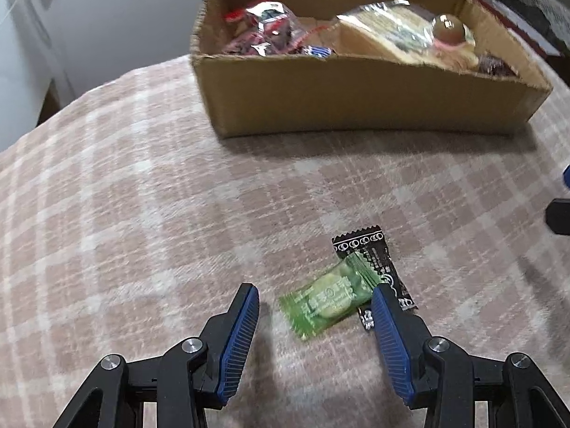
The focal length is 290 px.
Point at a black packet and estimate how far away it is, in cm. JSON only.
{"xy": [368, 241], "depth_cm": 14.8}
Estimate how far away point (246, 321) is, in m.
0.099
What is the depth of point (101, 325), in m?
0.115
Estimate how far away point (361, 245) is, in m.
0.146
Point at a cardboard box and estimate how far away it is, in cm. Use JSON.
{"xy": [249, 94], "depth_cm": 13.7}
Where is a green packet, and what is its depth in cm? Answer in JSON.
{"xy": [314, 307], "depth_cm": 13.0}
